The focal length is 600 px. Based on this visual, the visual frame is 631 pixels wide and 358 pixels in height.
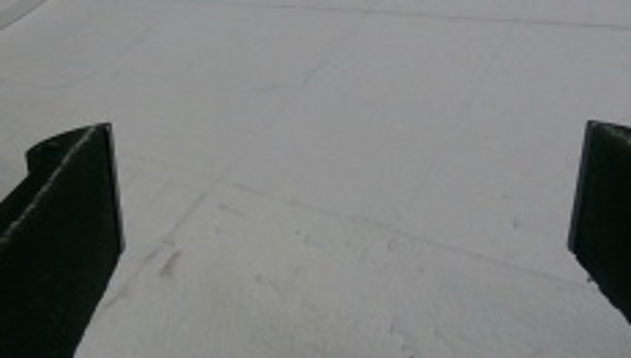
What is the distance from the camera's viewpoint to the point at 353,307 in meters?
0.173

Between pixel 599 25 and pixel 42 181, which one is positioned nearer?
pixel 42 181

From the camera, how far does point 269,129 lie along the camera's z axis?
24.3 cm

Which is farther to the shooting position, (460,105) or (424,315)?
(460,105)

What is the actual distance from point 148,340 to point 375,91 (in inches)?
5.07

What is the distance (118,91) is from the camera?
0.983 ft

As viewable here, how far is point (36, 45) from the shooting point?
0.376m

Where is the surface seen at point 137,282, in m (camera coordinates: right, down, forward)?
(-0.060, 0.035, 0.200)

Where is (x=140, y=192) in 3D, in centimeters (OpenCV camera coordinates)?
(-7.0, 0.5, 23.5)

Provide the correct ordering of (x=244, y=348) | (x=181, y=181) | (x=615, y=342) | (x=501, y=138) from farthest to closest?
(x=181, y=181), (x=501, y=138), (x=244, y=348), (x=615, y=342)

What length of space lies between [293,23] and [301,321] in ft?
0.586

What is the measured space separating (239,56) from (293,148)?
8.6 cm

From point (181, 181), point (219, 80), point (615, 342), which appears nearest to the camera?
point (615, 342)

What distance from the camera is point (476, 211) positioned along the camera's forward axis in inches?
7.33

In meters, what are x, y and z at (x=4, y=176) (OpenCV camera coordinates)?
(-0.146, -0.001, 0.270)

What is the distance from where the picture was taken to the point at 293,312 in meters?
0.177

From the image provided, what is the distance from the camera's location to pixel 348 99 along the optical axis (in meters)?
0.244

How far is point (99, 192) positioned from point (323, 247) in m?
0.109

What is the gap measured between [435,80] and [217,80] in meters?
0.106

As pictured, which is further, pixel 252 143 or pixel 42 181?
pixel 252 143

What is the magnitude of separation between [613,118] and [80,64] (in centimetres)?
27.7

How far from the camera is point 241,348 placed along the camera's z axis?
17.3 cm

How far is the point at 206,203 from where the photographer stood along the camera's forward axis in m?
0.221
